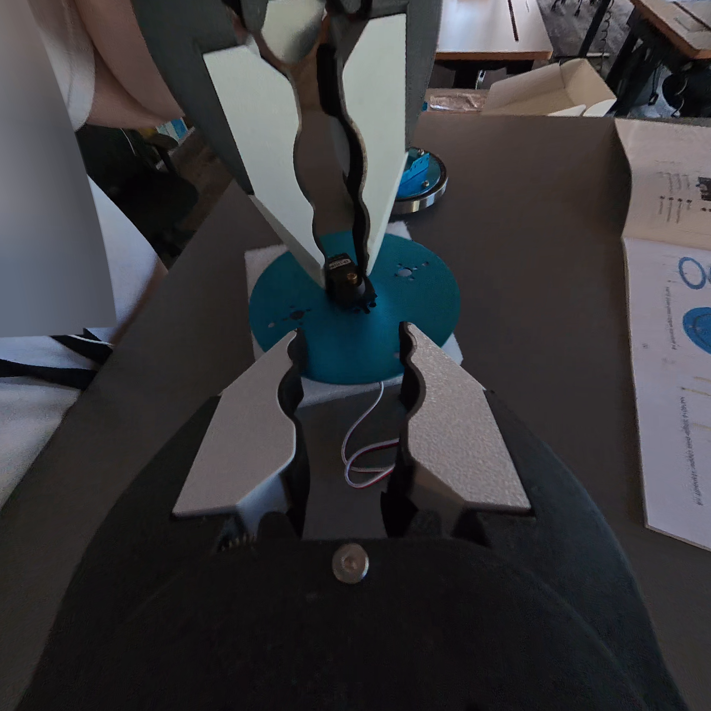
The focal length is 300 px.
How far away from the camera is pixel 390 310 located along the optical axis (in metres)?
0.164

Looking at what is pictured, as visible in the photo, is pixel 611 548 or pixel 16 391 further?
pixel 16 391

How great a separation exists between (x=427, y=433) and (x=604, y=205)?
0.975ft

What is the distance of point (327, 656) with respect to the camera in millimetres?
41

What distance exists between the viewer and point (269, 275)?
0.182 metres

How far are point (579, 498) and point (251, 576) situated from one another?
0.067 meters

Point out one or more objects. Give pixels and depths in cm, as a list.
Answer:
- open cardboard box [550,92]: 109.2 cm
- servo [346,292]: 16.0 cm

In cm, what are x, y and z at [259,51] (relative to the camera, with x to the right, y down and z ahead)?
(-3.3, -10.4, 10.2)

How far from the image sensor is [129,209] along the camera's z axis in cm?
149.3

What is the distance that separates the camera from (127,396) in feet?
0.602

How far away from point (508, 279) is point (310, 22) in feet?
0.586

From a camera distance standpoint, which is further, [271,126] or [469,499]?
[271,126]

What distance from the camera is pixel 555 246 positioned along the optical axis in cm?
23.0

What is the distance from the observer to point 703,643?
0.377 ft

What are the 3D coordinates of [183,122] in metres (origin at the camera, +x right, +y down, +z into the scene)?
(-1.608, -2.178, 2.783)

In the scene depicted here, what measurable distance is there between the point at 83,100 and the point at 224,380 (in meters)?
0.219

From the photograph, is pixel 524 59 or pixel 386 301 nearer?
pixel 386 301

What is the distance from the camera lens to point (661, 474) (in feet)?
0.478
